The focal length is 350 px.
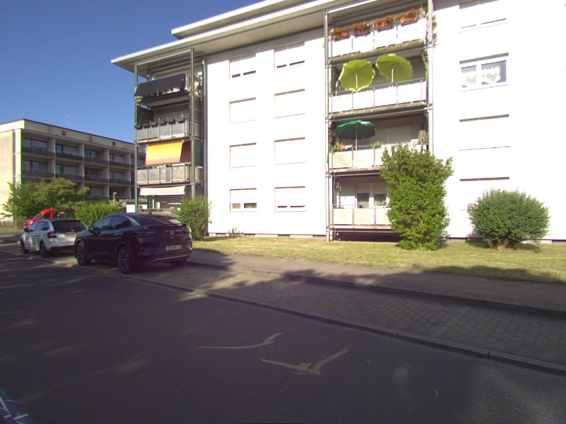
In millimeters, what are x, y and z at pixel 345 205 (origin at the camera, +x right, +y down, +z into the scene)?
(3458, -375, 19640)

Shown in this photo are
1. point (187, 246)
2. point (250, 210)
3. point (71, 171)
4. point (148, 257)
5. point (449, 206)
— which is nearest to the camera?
point (148, 257)

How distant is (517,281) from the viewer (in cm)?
683

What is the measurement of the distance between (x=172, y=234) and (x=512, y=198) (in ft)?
38.5

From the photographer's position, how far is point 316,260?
10059 mm

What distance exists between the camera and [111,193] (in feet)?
186

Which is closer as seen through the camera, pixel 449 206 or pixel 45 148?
pixel 449 206

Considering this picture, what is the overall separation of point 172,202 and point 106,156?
3617cm

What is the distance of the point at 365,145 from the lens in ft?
63.8

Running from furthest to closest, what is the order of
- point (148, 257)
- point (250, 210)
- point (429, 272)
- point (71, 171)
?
1. point (71, 171)
2. point (250, 210)
3. point (148, 257)
4. point (429, 272)

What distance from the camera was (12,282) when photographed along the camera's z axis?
8.15 m

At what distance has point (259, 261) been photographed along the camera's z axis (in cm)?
1022

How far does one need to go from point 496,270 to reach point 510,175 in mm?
10583

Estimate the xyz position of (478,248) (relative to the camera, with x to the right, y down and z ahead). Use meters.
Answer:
(7.71, 1.39, 14.15)

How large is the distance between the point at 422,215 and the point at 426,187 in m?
1.07

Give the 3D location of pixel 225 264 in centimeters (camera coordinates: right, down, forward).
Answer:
(-162, 144, 984)

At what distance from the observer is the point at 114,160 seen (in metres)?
57.0

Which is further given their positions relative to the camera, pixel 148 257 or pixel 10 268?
pixel 10 268

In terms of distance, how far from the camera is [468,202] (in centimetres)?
1704

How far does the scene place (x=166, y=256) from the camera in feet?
30.4

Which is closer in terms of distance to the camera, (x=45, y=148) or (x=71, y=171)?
(x=45, y=148)

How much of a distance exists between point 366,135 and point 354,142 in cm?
100

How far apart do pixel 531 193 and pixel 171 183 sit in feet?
62.5
